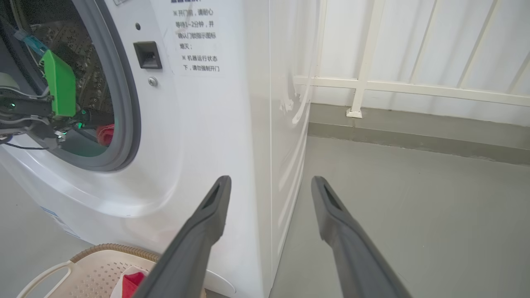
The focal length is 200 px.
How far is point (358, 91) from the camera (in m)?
0.91
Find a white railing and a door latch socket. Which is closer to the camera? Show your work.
White railing: at (414, 87), depth ≈ 84.3 cm
Door latch socket: at (146, 54), depth ≈ 16.9 cm
Comparison: 16.9 < 84.3
Closer to the camera: door latch socket
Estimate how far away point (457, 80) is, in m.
0.84
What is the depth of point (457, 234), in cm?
53.2
